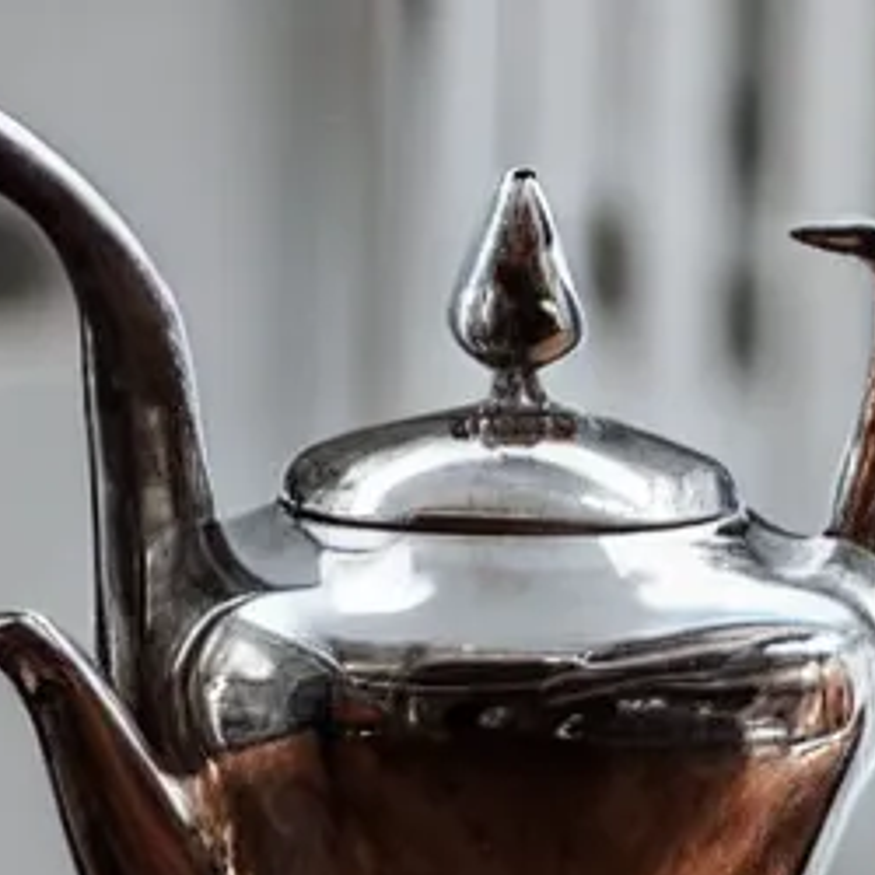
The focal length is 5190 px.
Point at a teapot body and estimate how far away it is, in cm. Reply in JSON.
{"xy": [523, 831], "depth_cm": 89.8}
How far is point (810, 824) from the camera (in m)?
0.935
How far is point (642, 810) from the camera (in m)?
0.903
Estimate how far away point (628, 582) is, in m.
0.911
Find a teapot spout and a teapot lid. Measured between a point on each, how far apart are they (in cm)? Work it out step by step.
Teapot spout: pixel (117, 376), depth ≈ 94.5 cm
Teapot lid: pixel (512, 421), depth ≈ 93.9 cm
Difference in the image plane ≈ 7.3 cm
Depth difference = 94.5 − 93.9 = 0.6 cm
Total distance = √(difference in the image plane² + depth difference²) = √(7.3² + 0.6²) = 7.3 cm
